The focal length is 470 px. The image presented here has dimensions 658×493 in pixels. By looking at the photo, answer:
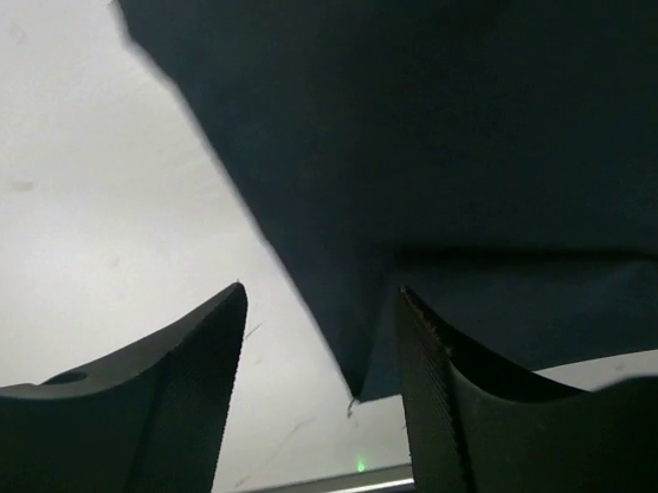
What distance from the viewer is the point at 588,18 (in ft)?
0.492

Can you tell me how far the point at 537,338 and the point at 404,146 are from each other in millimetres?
117

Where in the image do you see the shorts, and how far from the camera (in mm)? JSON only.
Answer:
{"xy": [455, 130], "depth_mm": 175}

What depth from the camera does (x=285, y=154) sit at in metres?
0.188

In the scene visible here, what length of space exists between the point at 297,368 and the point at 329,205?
101 mm

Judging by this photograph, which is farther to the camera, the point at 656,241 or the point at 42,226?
the point at 42,226

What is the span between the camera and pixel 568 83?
0.162 m

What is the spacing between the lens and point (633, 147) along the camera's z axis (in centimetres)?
17.1

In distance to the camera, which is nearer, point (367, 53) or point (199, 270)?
point (367, 53)

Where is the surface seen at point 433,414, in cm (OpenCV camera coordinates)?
(1.9, 3.1, 8.6)

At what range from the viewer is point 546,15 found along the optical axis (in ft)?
0.496

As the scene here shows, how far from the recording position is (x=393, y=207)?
0.640 feet

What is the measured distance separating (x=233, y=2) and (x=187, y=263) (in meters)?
0.117

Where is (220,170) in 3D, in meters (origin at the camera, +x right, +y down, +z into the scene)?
(-0.045, -0.032, 0.195)

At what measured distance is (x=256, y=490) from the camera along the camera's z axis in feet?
1.047

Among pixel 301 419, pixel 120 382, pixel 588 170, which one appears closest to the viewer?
pixel 120 382

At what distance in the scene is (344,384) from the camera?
255mm

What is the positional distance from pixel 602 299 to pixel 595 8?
0.122 meters
